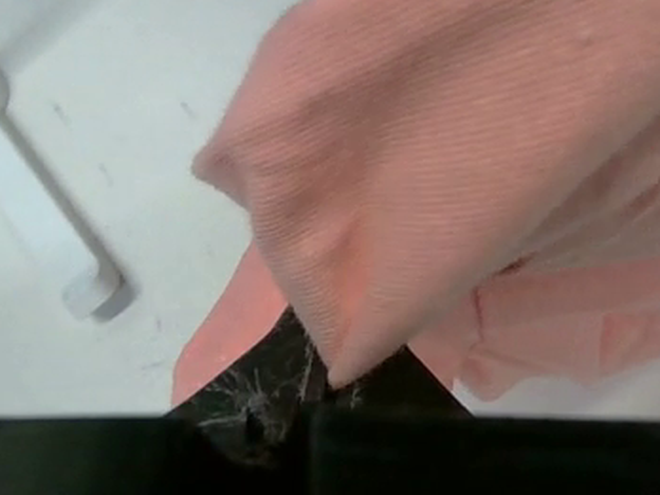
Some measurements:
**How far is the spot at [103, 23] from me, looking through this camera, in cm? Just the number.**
49.7

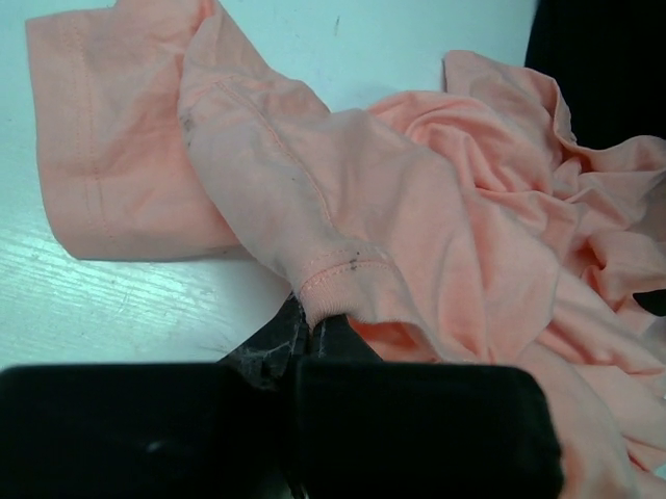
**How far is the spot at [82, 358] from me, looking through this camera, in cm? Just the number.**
19.6

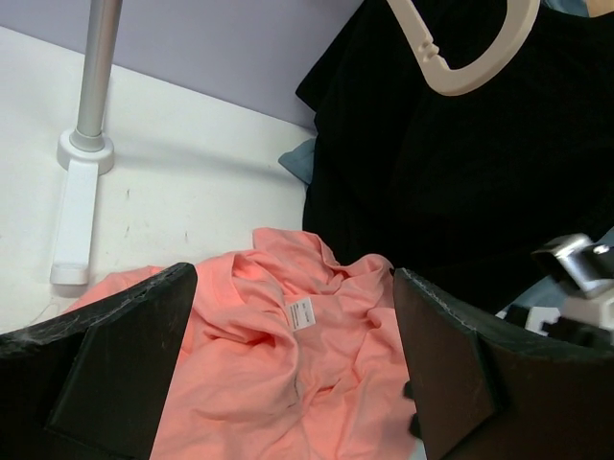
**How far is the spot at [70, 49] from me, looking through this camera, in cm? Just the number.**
55.6

